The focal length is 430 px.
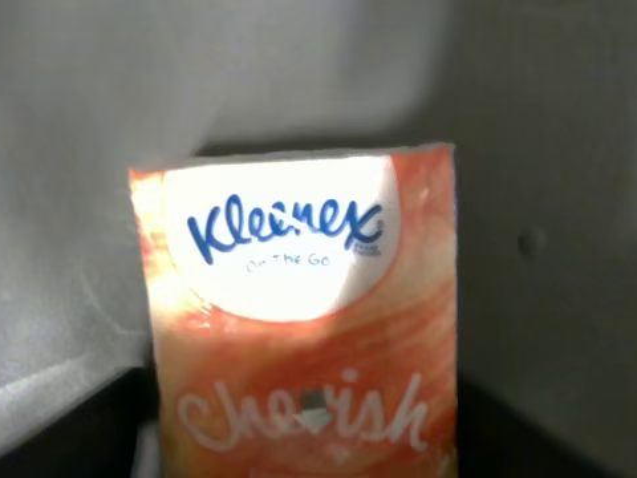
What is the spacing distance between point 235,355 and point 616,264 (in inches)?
3.61

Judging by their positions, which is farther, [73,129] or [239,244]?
[73,129]

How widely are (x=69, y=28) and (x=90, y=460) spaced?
0.265 feet

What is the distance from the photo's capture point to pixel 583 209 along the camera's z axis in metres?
0.10

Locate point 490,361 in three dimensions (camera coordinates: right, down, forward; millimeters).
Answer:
(40, 29, 104)

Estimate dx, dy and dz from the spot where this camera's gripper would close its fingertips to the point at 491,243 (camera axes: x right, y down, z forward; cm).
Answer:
(4.7, -3.3, 0.5)

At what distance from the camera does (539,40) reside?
0.10 metres

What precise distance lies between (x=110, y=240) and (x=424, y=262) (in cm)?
6.4

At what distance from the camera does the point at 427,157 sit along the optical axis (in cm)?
6.8

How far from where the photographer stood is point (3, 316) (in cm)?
8.7

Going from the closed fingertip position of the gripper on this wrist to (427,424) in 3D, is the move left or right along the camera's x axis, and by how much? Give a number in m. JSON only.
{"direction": "right", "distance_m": 0.026}

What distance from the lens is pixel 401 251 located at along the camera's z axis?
67 millimetres

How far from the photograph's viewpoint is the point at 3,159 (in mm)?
84

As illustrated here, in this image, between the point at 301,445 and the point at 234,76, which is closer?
the point at 301,445

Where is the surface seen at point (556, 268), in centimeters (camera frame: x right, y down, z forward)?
(5.5, 0.7, 10.3)

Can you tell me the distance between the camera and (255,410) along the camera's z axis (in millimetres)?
66

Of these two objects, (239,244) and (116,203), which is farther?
(116,203)

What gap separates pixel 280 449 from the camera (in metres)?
0.07

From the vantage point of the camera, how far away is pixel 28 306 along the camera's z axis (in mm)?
88

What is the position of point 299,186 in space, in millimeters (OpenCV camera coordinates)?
(-3, -8, 64)

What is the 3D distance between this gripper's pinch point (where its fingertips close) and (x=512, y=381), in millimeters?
55

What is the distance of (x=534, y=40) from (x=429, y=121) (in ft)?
0.09

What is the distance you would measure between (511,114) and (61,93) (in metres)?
0.10
